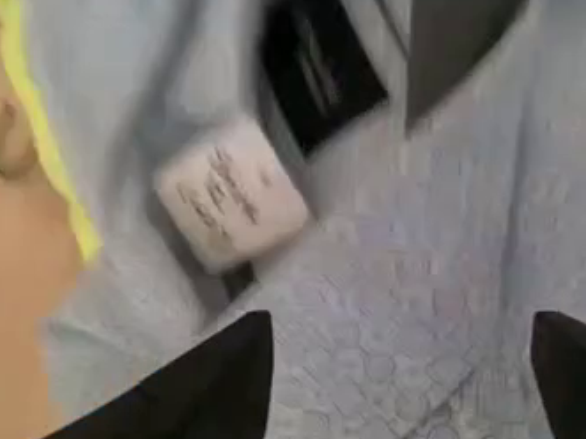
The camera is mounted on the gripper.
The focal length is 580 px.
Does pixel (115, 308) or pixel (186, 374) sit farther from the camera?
pixel (115, 308)
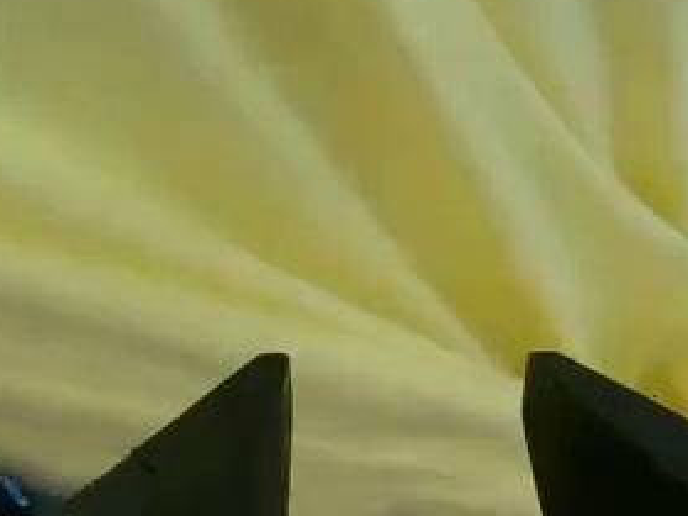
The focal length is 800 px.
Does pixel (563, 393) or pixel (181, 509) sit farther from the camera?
pixel (563, 393)
